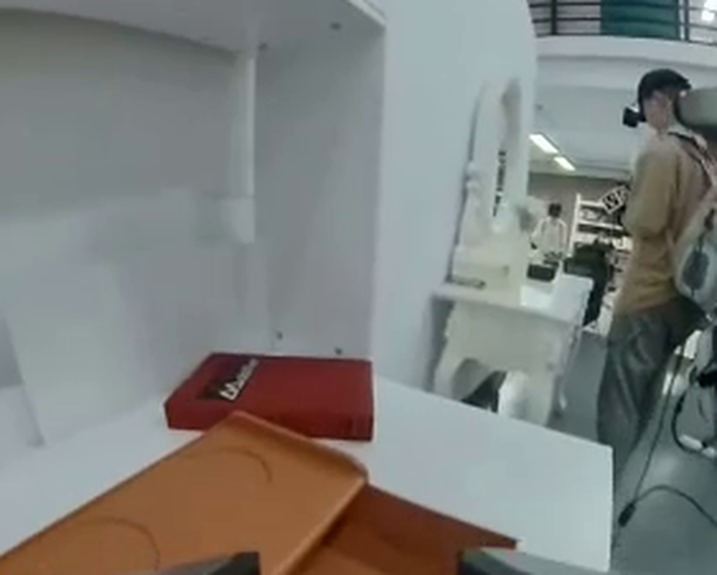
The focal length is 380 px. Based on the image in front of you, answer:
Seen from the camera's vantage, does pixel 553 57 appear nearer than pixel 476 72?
No

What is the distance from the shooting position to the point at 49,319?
368mm

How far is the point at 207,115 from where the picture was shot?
1.848 feet

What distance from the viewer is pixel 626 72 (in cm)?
319.0

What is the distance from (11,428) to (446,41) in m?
1.33

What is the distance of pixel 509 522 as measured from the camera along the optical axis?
0.949ft

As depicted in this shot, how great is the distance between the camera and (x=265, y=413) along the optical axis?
0.41m

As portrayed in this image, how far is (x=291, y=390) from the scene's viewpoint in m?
0.46

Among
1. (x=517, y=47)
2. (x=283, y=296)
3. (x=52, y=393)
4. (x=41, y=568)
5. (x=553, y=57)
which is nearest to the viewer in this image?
(x=41, y=568)

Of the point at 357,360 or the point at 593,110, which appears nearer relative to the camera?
the point at 357,360

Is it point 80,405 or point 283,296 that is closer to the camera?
point 80,405

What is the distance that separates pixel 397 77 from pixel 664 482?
6.807 ft

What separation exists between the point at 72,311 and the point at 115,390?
117 millimetres

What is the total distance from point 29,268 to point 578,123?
4991 millimetres

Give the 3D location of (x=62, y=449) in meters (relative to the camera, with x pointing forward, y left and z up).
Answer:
(0.352, 0.348, -0.171)

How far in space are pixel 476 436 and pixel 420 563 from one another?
0.743 ft

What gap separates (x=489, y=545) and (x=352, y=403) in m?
0.25

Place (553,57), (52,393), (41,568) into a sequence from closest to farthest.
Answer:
(41,568), (52,393), (553,57)

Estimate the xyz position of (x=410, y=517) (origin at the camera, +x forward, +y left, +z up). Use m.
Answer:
(0.241, -0.038, -0.164)

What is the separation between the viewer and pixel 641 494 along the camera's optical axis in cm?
135.1

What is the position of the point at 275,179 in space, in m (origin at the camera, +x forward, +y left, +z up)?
(0.617, 0.131, 0.176)

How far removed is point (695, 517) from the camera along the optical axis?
117.4cm

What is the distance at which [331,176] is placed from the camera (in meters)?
0.56
